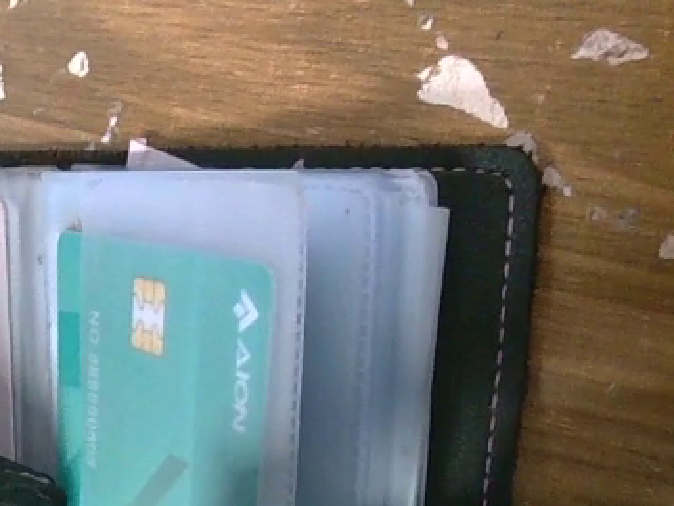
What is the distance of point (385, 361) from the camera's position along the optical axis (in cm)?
10.2

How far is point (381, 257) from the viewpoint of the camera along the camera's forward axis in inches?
3.97

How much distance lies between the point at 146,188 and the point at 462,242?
46 mm

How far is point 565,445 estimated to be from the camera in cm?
10.3

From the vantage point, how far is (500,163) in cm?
10.4

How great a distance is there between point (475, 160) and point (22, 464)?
9.2cm

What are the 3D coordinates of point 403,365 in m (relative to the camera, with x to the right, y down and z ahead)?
(0.009, 0.015, 0.103)

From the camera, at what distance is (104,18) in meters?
0.130

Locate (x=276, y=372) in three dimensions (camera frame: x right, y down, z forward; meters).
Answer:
(-0.008, 0.016, 0.096)

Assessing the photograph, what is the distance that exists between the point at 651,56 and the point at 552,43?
12 mm

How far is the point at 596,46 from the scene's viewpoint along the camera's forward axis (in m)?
0.101

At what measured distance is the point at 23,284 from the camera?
0.422 feet

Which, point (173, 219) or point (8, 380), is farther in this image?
point (8, 380)

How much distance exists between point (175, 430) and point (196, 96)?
0.177 feet

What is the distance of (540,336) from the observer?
0.341 feet

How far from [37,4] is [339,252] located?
0.258 feet

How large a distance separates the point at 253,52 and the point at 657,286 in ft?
0.222

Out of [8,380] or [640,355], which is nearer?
[640,355]

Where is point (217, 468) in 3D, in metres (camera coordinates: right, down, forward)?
(-0.017, 0.030, 0.102)

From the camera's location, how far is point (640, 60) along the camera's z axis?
9.9 cm

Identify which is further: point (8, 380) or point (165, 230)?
point (8, 380)
